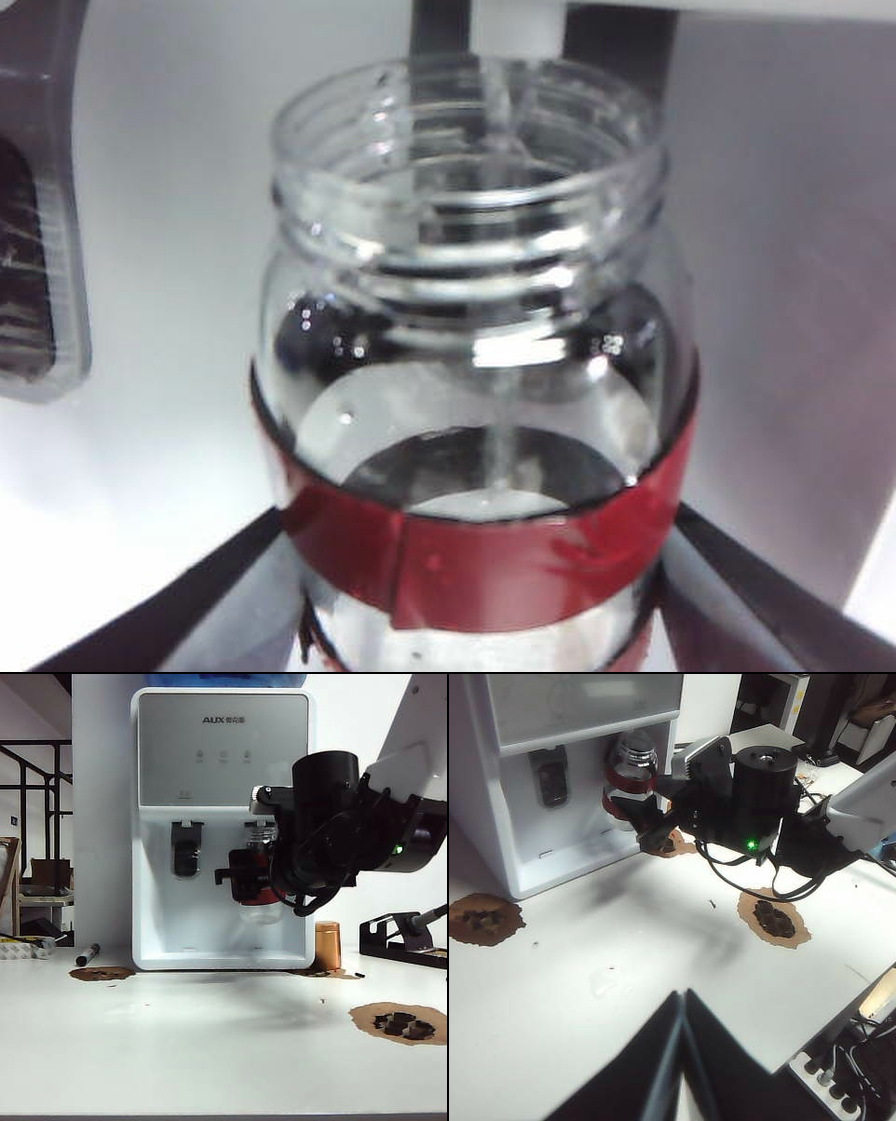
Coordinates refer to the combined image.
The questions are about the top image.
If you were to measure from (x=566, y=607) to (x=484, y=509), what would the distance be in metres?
0.017

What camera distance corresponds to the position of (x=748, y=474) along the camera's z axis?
10.9cm

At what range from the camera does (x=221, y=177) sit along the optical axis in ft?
0.403

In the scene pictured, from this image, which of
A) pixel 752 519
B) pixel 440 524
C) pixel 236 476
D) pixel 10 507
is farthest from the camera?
pixel 10 507

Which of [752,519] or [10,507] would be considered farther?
[10,507]

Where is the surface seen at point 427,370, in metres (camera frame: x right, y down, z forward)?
(-0.002, 0.004, 0.073)

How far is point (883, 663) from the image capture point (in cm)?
5.8

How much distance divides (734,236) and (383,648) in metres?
0.071

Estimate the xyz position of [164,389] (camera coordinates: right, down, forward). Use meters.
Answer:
(-0.064, 0.012, 0.159)

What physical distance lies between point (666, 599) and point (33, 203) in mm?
122

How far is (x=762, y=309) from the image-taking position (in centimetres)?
9.8

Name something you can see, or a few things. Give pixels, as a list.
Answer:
- white tap [512,25]
- gray-black baffle [620,38]

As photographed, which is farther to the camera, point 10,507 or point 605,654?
point 10,507

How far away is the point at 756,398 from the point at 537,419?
0.049 meters

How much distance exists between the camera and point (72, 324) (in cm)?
13.8

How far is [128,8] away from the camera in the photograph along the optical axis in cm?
11.0

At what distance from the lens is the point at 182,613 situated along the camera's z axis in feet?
0.248

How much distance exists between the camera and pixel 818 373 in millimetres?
97
